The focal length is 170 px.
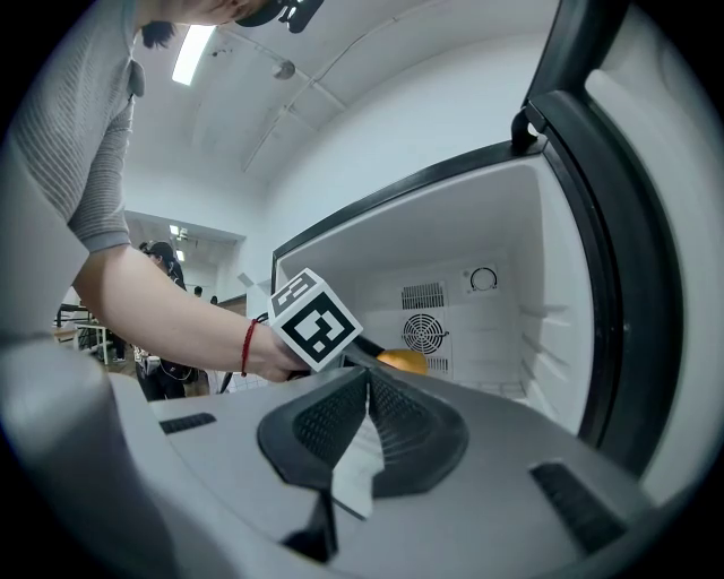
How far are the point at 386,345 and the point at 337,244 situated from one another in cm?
25.7

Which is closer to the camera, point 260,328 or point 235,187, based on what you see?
point 260,328

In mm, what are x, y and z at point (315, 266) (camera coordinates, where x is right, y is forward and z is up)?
(-91, 304, 34)

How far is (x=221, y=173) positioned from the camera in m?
1.681

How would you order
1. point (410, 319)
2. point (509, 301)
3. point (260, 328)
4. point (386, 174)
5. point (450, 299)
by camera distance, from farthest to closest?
point (386, 174), point (410, 319), point (450, 299), point (509, 301), point (260, 328)

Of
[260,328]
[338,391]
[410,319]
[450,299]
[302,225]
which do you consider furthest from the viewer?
[302,225]

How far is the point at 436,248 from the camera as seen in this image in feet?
0.801

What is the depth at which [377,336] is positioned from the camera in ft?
1.289

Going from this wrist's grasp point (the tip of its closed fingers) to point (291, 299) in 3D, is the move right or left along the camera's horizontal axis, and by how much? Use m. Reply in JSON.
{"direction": "left", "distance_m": 0.064}

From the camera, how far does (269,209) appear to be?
1992mm

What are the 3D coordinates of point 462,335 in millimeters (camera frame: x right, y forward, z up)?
(176, 280, -92)

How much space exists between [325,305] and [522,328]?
0.287 meters

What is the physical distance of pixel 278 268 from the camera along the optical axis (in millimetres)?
293

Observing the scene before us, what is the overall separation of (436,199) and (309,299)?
0.144m

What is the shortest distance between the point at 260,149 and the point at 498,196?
2.712 meters

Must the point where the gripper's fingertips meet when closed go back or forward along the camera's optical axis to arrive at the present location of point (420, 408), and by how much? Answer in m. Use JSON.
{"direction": "back", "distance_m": 0.047}

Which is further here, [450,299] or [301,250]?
[450,299]

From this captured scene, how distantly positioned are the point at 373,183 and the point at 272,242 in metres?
1.398

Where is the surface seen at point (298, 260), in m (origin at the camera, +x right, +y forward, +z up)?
(-0.115, 0.281, 0.041)

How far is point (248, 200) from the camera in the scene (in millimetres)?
2001

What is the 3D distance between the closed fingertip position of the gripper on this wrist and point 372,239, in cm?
15.7

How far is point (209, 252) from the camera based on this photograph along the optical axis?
307.1 centimetres

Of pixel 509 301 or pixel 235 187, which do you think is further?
pixel 235 187

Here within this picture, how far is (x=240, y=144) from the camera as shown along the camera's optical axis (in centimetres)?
165.0

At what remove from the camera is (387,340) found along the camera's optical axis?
0.375 metres

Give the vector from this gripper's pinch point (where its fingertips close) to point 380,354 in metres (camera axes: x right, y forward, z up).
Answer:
(0.031, 0.152, -0.057)

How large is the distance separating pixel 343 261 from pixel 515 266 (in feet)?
0.927
